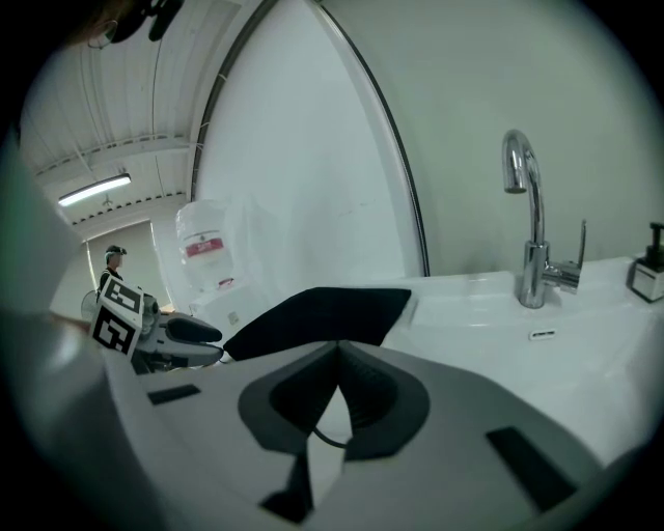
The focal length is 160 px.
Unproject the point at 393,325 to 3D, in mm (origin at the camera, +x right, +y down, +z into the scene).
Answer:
(114, 124, 287)

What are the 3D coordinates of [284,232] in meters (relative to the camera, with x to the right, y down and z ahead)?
(-0.213, -0.123, 0.624)

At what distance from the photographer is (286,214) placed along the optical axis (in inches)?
23.11

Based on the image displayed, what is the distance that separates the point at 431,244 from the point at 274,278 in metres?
0.727

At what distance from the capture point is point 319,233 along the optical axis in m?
0.500

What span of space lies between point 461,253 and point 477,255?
0.047m

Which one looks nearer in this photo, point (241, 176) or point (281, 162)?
point (281, 162)

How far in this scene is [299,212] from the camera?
53.5 cm

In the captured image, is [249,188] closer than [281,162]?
No

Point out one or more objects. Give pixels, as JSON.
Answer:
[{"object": "bag", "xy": [322, 310]}]

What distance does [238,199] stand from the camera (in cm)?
89.4

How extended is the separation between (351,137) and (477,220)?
39.5 cm

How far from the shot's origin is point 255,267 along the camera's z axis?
924mm

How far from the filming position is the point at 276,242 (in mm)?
684

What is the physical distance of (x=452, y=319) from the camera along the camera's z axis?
23.0 centimetres

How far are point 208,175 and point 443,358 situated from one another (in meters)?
2.419

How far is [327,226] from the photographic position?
1.533ft

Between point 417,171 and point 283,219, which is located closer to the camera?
point 417,171
